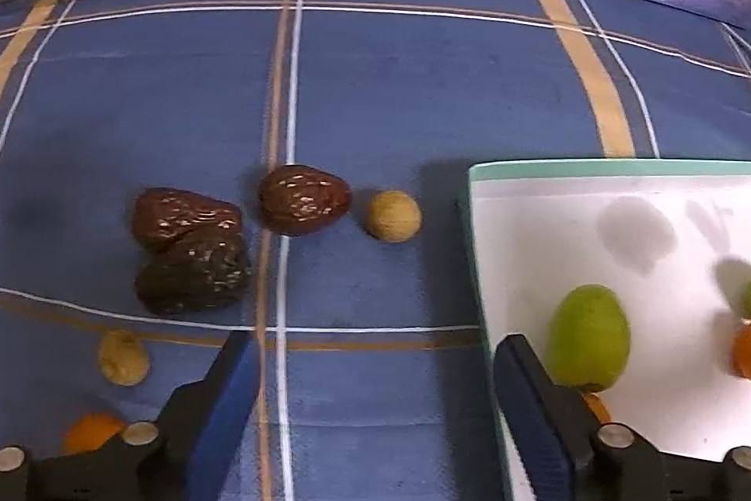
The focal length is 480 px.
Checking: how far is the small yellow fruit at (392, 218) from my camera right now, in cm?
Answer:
The small yellow fruit at (392, 218) sits about 22.3 cm away.
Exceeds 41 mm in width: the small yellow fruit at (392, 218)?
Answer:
nope
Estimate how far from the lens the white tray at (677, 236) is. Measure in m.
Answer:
That's 0.251 m.
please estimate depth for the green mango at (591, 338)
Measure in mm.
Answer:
Close to 184 mm.
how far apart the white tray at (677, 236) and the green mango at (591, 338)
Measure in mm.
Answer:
Around 123 mm.
